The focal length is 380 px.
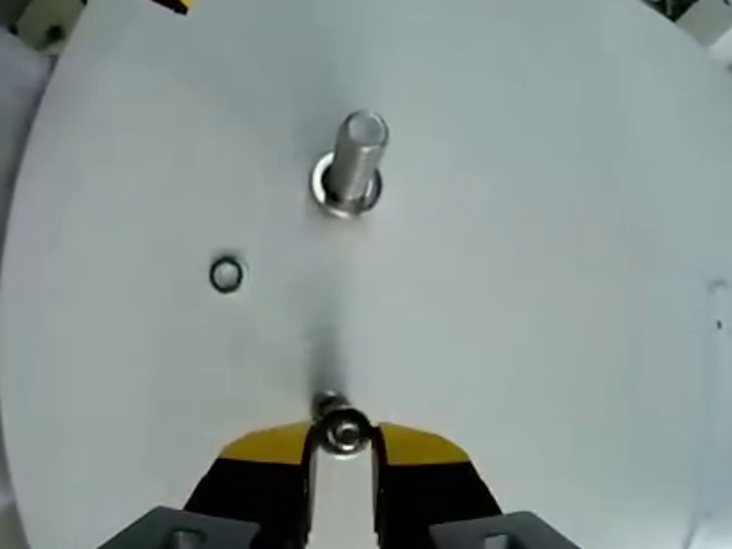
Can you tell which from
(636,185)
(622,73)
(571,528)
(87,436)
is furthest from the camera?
(622,73)

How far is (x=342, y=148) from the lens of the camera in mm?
145

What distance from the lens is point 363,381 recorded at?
183 millimetres

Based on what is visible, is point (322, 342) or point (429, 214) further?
point (429, 214)

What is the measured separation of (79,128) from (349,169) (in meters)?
0.184

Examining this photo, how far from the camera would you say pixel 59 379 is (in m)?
0.150

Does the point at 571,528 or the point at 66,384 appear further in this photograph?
the point at 571,528

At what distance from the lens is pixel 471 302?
201 millimetres

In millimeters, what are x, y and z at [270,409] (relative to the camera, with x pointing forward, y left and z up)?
(172, 45, -66)

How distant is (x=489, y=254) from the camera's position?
8.23 inches

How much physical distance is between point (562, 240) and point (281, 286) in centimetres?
17.7

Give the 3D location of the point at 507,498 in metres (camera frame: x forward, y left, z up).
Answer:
(0.185, -0.087, -0.133)

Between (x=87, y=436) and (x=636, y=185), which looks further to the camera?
(x=636, y=185)

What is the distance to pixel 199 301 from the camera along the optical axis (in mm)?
175

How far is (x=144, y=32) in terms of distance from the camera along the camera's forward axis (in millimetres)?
197

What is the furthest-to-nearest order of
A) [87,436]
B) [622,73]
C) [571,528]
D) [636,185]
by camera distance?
1. [622,73]
2. [636,185]
3. [571,528]
4. [87,436]

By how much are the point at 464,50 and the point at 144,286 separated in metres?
0.266

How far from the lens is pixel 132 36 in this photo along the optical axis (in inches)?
7.68

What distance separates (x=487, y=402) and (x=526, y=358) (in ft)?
0.115

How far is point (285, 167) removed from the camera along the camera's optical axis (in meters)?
0.196

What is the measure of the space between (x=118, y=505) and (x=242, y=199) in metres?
0.187

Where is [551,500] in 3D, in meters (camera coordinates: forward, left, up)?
(0.190, -0.123, -0.145)

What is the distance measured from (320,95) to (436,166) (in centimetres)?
8.2
